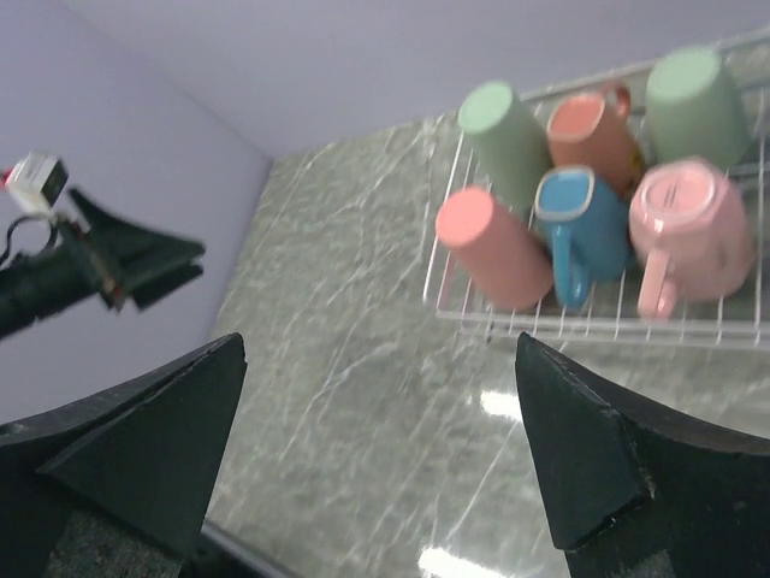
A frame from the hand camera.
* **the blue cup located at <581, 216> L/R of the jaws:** Right.
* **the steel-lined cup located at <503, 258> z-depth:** 0.437 meters.
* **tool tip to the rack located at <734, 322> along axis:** 0.168 meters.
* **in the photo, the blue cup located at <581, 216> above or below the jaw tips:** Above.
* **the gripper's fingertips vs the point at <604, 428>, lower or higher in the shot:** Higher.
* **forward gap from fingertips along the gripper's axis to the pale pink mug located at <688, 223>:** 0.164 meters.
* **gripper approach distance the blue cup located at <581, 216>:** 0.215 meters.
